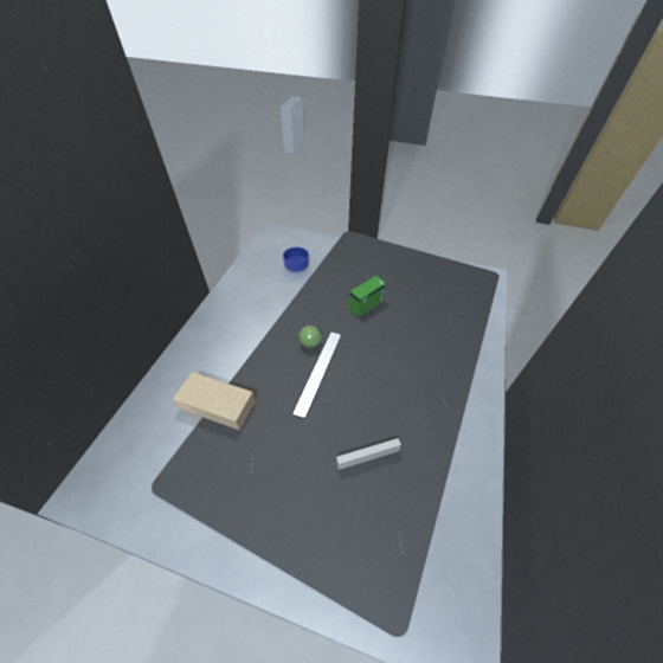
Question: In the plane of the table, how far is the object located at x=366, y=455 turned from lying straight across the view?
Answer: ~17 degrees

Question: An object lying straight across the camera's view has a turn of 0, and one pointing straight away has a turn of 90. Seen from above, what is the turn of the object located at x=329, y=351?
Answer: ~70 degrees

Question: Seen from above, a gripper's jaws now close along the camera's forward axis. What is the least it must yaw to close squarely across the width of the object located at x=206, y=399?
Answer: ~20 degrees

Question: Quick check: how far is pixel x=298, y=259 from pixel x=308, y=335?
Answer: ~25.6 cm

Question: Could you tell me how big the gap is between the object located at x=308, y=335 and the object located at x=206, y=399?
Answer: ~12.7 cm

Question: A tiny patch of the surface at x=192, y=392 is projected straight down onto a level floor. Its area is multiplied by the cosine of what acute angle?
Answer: ~0 degrees

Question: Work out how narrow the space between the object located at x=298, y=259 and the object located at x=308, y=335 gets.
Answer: ~18.5 cm

